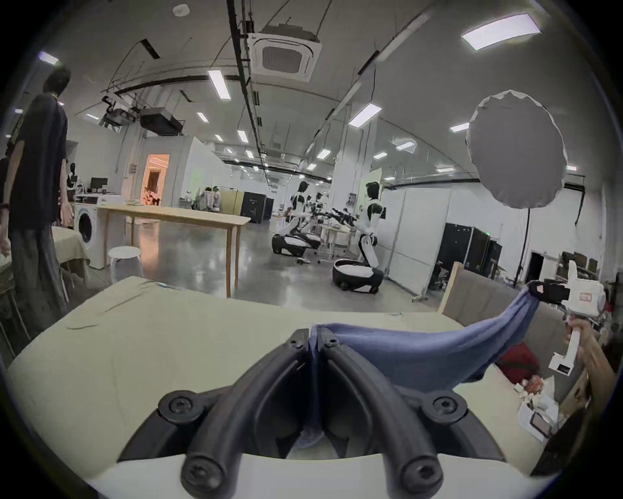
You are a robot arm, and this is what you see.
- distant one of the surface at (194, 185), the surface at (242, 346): the surface at (194, 185)
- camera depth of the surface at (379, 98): 14.2 ft
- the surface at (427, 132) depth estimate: 17.3 ft
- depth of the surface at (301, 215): 11.6 ft
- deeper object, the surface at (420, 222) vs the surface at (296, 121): the surface at (296, 121)
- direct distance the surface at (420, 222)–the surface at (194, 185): 24.2 ft
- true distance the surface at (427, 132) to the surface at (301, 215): 20.7 ft
